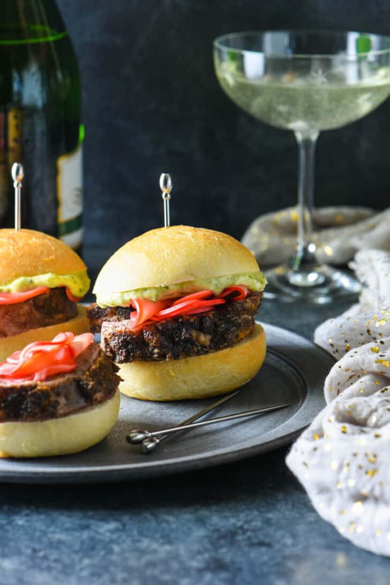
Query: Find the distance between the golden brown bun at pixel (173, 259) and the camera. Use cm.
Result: 60.0 cm
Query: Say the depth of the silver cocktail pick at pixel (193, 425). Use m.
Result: 0.562 m
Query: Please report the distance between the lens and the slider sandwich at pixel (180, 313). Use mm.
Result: 601 mm
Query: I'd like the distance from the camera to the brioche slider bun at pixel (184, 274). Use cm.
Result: 59.6 cm
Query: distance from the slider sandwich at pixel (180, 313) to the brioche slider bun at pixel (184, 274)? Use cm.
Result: 1.9 cm
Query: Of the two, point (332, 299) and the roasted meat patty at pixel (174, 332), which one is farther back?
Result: point (332, 299)
